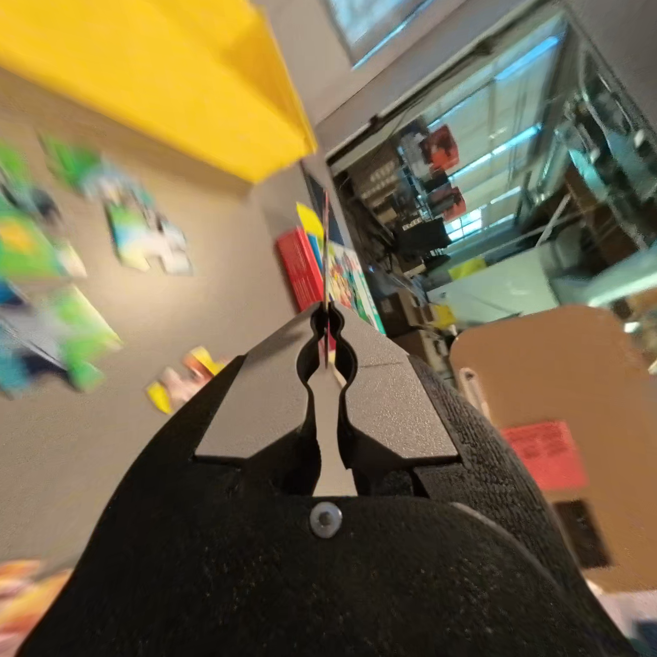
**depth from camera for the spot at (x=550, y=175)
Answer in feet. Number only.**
14.7

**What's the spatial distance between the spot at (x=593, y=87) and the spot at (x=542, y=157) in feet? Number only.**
8.1

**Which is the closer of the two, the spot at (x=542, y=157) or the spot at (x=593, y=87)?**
spot at (x=593, y=87)

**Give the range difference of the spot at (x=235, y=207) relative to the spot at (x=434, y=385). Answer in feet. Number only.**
0.9

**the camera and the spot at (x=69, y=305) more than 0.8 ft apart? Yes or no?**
no

